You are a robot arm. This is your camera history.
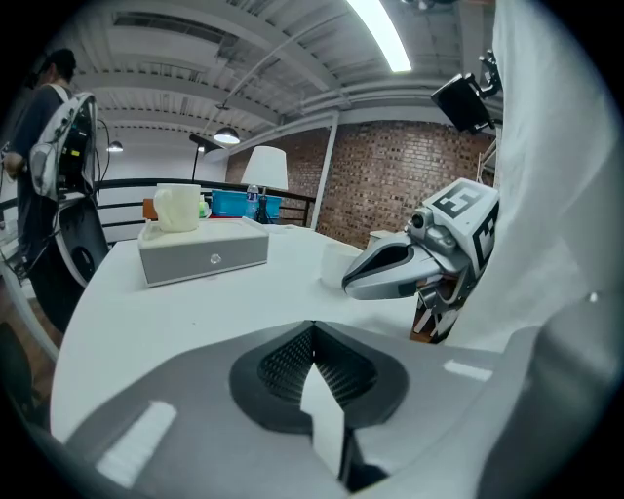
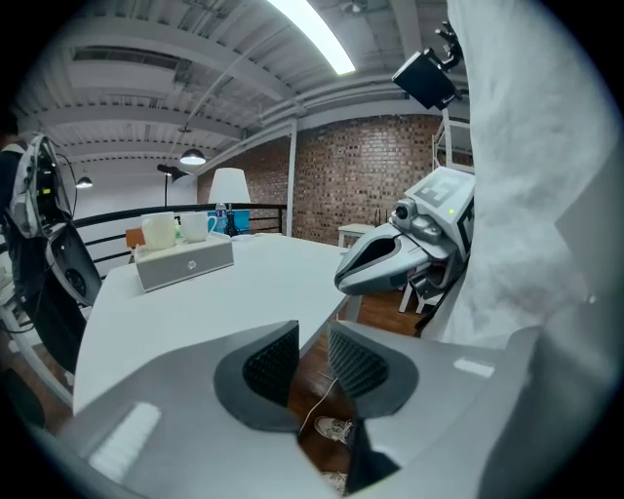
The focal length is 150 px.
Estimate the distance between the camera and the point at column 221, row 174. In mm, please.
598
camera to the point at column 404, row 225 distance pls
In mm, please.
162
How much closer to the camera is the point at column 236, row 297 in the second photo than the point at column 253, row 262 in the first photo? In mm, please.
57
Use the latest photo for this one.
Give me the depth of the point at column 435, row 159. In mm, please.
1310
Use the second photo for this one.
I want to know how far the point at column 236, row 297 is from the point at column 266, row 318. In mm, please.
85
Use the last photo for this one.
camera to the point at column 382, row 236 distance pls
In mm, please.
178
